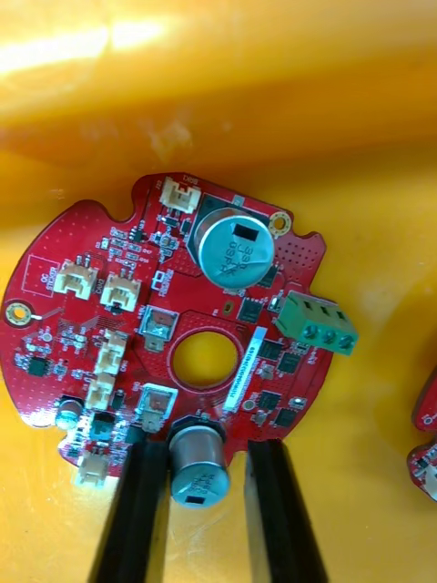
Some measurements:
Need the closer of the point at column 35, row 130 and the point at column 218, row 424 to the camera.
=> The point at column 35, row 130.
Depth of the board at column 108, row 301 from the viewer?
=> 8.4cm.
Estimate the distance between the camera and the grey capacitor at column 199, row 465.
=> 9.2cm.
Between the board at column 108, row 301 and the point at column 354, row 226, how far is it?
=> 6.7cm.
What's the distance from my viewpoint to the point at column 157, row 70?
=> 8.3cm.
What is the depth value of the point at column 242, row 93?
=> 8.5cm.
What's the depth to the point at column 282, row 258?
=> 9.5cm.
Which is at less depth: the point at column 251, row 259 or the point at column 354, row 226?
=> The point at column 251, row 259.
